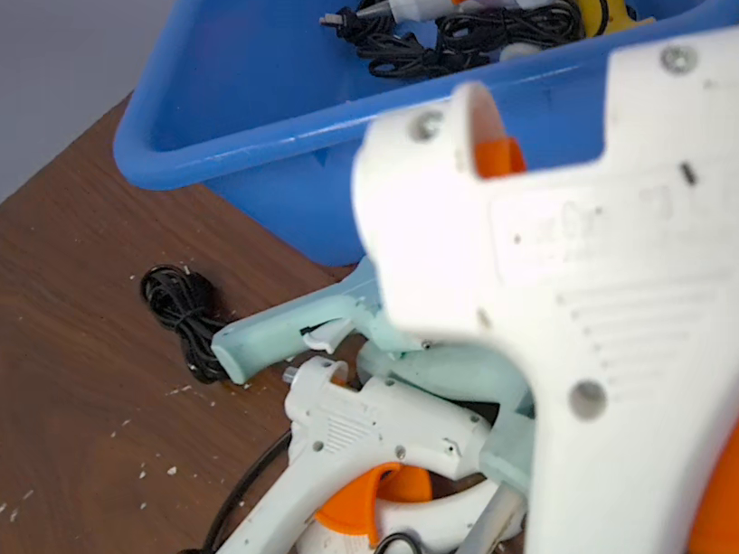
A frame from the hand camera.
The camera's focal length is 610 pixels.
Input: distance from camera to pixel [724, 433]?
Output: The depth is 6.9 centimeters.
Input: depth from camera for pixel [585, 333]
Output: Depth: 7.4 centimeters.
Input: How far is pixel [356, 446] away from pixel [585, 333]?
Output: The distance is about 23.6 centimeters.
